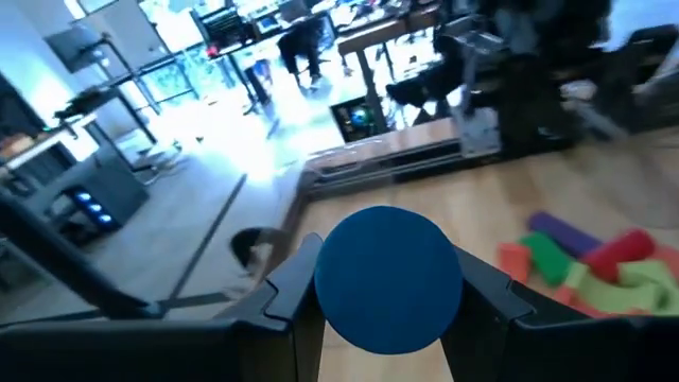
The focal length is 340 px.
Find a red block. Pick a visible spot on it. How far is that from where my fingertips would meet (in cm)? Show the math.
Where the fingertips would meet: pixel (374, 254), depth ~ 11.0 cm
Red block: pixel (632, 247), depth ~ 31.0 cm
Ahead = object depth - fingertip depth = 31.0 - 11.0 = 20.0 cm
Right of the fingertips ~ 25.5 cm
Down from the fingertips ~ 3.0 cm
Distance = sqrt(ahead**2 + right**2 + down**2) = sqrt(20.0**2 + 25.5**2 + 3.0**2) = 32.5 cm
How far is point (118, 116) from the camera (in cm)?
347.5
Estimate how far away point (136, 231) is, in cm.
284.4
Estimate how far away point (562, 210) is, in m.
0.404
